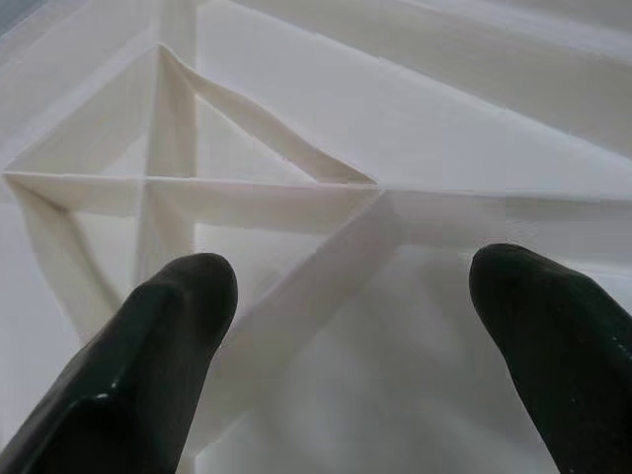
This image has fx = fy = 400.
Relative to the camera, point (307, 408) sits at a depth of 0.118 m.
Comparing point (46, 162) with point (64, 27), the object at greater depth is point (64, 27).
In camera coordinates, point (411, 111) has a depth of 0.152 m.
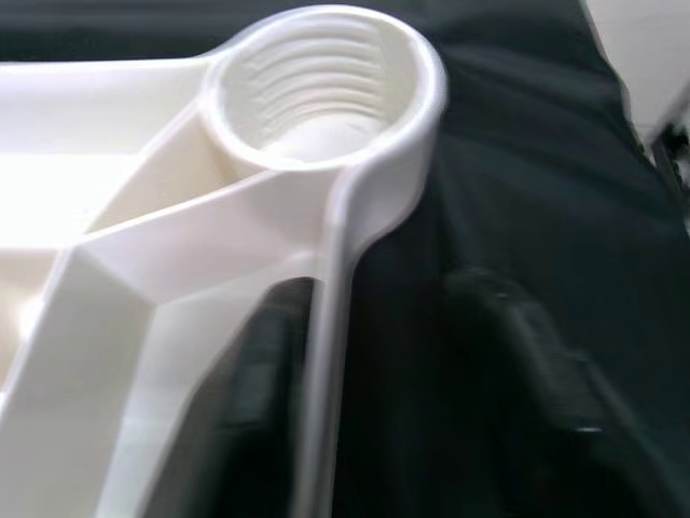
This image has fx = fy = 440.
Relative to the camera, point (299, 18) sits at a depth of 0.108 m.
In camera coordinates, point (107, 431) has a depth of 0.097 m.
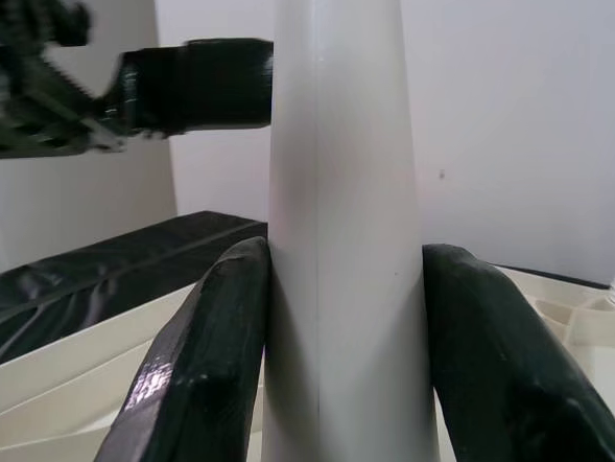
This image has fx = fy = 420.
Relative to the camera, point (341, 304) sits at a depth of 0.076 m.
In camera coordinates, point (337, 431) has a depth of 0.073 m.
